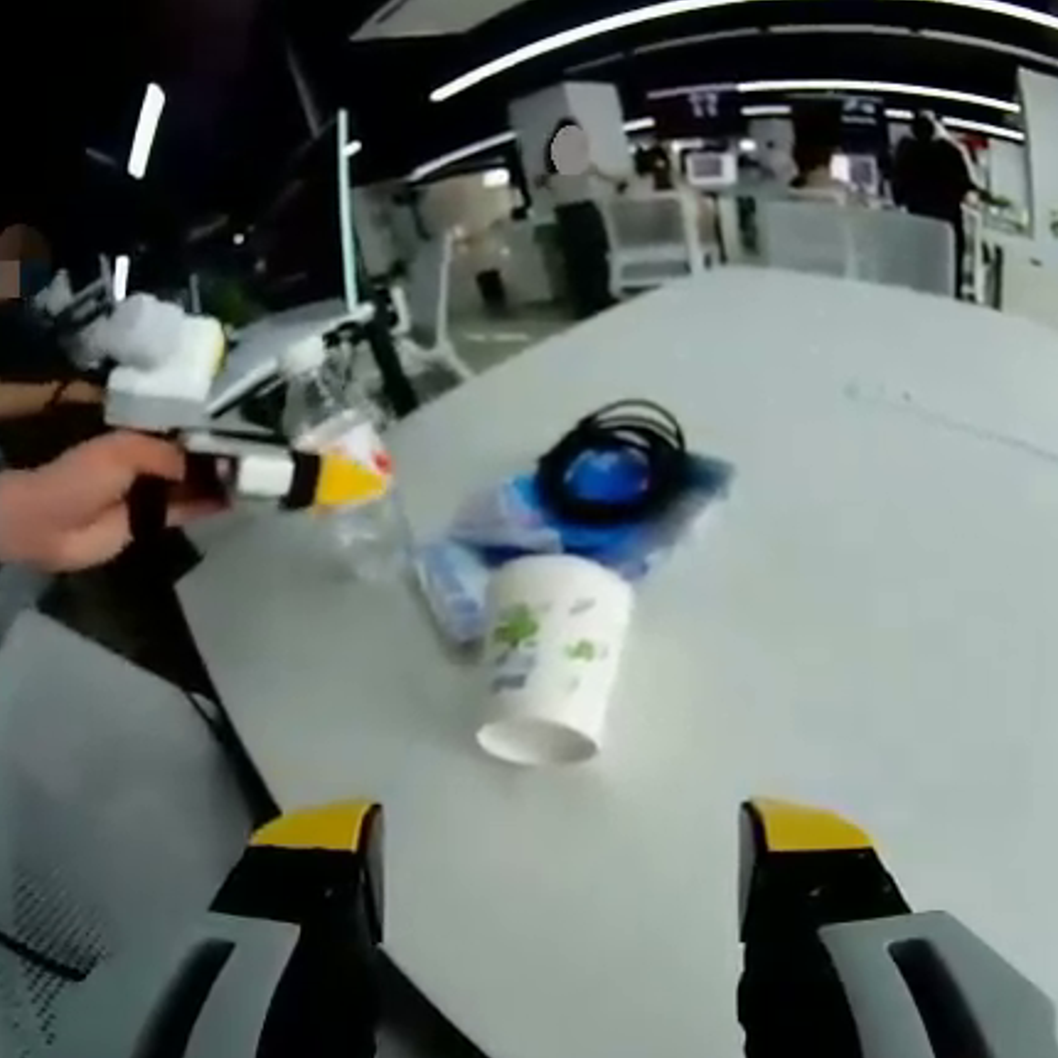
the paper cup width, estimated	5.8 centimetres
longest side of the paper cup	9.5 centimetres
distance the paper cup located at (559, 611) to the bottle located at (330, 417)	19.7 centimetres
